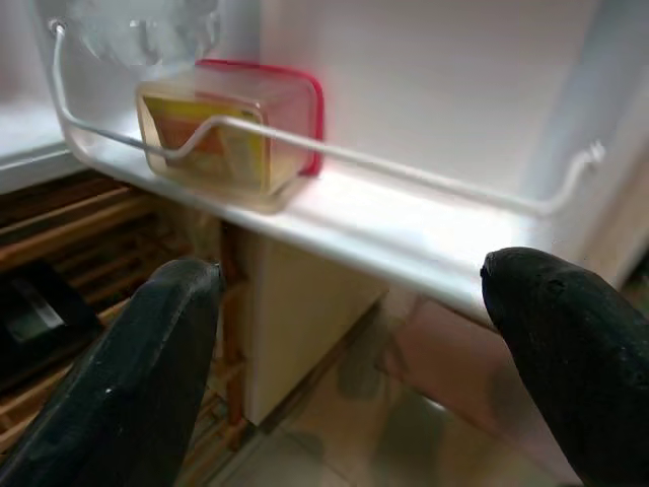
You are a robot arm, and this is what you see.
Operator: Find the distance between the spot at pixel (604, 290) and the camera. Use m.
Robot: 0.070
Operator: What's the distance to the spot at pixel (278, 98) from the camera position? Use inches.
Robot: 8.4
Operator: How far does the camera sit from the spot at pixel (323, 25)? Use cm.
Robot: 23.1
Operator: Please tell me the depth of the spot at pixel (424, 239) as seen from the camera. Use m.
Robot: 0.221
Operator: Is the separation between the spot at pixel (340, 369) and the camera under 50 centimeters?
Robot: no
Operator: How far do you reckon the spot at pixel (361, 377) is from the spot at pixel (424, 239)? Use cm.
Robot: 83.6
